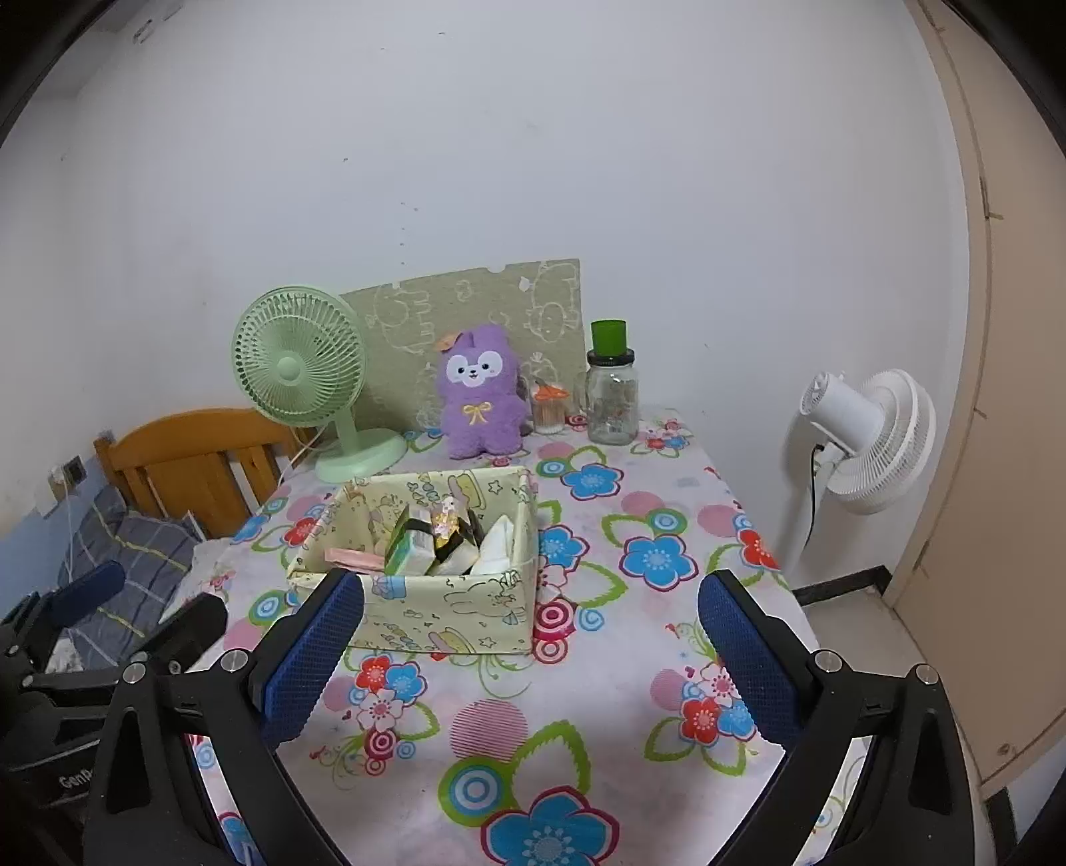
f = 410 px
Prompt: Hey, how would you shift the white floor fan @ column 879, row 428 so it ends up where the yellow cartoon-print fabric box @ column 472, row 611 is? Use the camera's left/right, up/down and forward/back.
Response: left by 26.1 in; down by 6.5 in; back by 9.6 in

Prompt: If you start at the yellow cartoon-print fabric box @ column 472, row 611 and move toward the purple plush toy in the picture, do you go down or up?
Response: up

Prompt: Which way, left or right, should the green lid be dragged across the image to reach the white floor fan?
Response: right

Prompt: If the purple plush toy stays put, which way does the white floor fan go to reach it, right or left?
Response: left

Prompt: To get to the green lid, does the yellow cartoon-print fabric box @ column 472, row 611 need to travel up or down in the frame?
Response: up

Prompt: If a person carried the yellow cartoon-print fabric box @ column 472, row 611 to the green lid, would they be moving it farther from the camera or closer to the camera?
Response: farther

